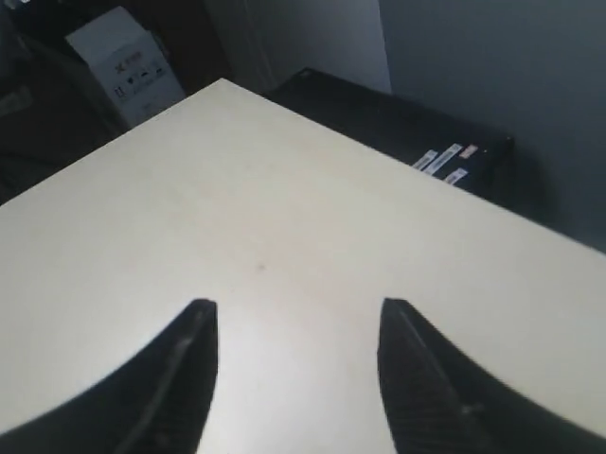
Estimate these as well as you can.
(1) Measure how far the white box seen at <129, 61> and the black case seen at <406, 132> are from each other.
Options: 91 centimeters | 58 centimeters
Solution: 91 centimeters
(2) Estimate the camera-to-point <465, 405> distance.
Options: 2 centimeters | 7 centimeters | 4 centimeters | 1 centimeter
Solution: 7 centimeters
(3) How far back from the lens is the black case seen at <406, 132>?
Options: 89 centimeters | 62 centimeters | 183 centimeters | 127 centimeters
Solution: 89 centimeters
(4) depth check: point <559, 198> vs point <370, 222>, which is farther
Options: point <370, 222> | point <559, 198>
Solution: point <559, 198>
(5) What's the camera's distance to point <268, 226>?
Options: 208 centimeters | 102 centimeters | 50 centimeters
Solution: 50 centimeters
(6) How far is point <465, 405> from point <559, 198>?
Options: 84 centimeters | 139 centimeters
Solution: 84 centimeters
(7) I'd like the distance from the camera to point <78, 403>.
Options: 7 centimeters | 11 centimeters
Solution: 7 centimeters
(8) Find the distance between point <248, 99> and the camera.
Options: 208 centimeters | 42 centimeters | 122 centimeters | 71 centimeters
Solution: 71 centimeters
